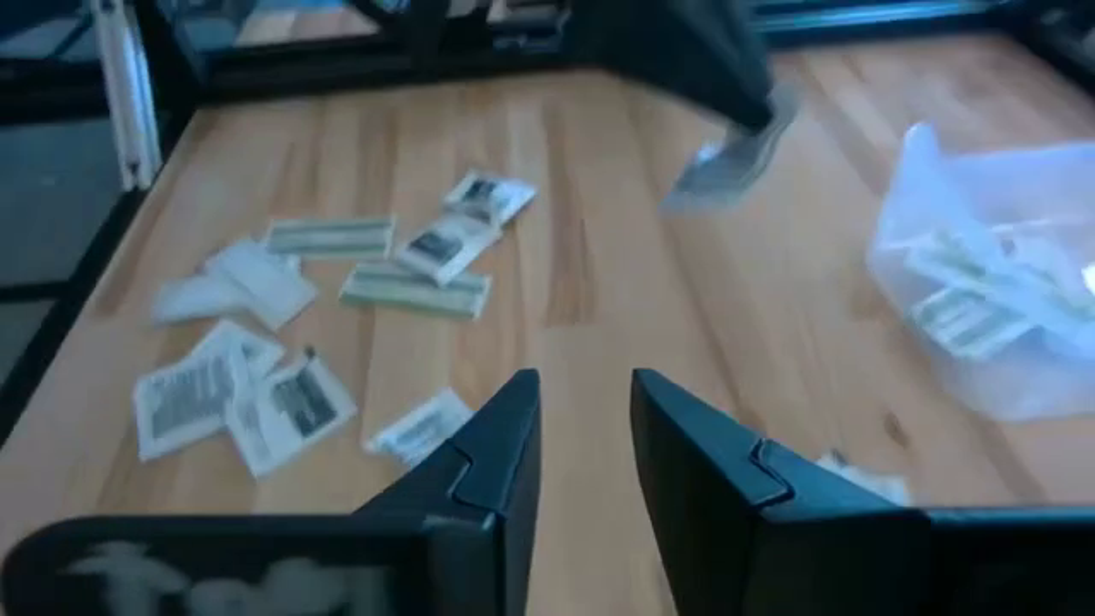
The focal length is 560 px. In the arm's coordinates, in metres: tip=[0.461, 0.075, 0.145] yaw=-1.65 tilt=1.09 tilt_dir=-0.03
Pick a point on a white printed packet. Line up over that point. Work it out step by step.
White printed packet: at (416, 435)
Going straight down, the gripper lands at: (611, 602)
Offset right in the image ≈ -0.089 m
Offset up in the image ≈ 0.075 m
Image right, in the arm's axes = (cos(yaw), sin(yaw)) = (cos(-1.65), sin(-1.65)) = (-0.079, -0.997)
Image up, in the arm's axes = (-sin(yaw), cos(yaw)) = (0.997, -0.079)
Move = offset right · image right + offset up · image up = -0.089 · (-0.079, -0.997) + 0.075 · (0.997, -0.079) = (0.082, 0.083) m
New position = tip + move = (0.461, 0.075) + (0.082, 0.083) = (0.543, 0.158) m
Length of the move = √(0.082² + 0.083²) = 0.117 m
Lined up before moving (within 0.02 m)? 0.117 ≥ 0.02, so no
